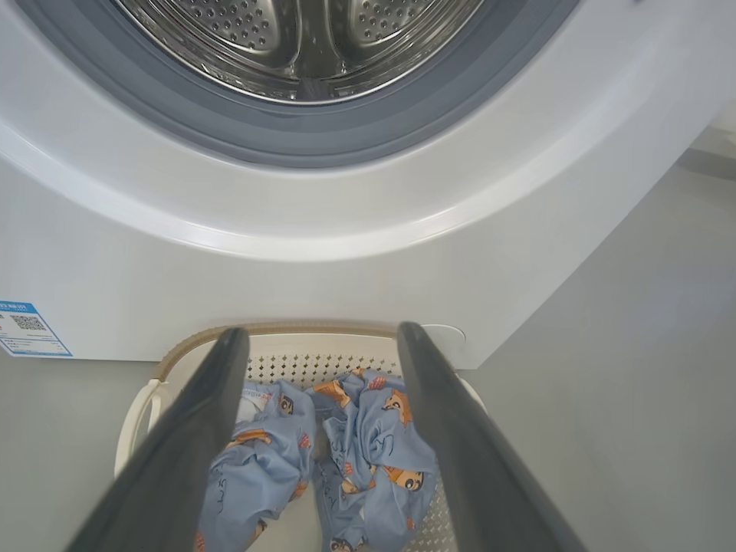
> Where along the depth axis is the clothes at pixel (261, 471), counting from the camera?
31.6 centimetres
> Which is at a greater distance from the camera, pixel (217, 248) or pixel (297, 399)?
Pixel (297, 399)
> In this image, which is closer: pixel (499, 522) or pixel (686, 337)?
Pixel (499, 522)
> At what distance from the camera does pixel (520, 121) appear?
27.0 centimetres
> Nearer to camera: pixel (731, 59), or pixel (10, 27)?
Pixel (10, 27)
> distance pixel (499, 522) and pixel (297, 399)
35.5 centimetres
